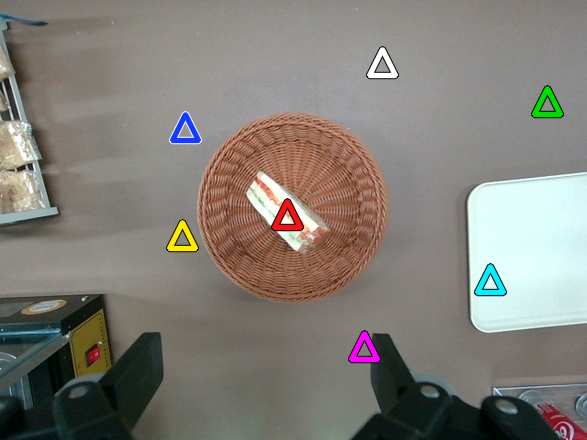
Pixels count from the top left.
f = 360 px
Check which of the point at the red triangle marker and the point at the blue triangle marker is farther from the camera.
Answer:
The point at the blue triangle marker.
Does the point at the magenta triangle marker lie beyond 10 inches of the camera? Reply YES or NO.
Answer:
YES.
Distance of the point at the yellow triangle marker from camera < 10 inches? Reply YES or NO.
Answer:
NO.
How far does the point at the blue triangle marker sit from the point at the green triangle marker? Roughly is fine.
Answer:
Roughly 23 inches.
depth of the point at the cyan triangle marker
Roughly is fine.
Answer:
Roughly 24 inches.
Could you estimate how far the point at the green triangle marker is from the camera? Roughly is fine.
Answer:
Roughly 22 inches.
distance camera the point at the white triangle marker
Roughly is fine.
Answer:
Roughly 22 inches.
